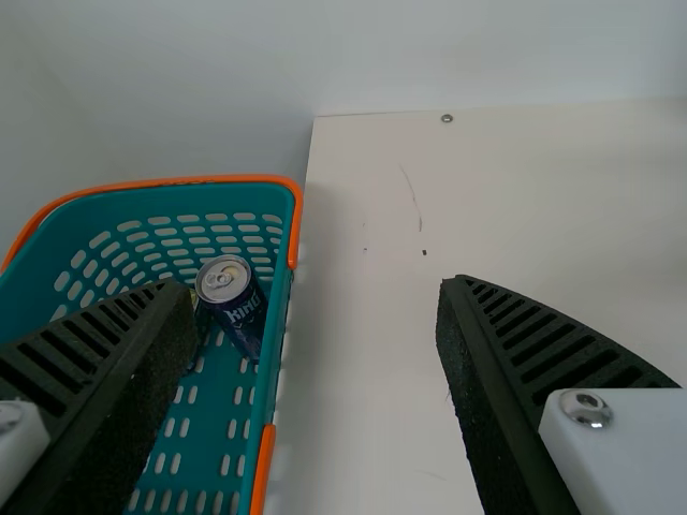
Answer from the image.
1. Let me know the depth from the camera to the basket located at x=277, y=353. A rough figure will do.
around 322 mm
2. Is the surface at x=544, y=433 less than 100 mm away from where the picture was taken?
yes
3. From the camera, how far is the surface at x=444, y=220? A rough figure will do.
around 430 mm
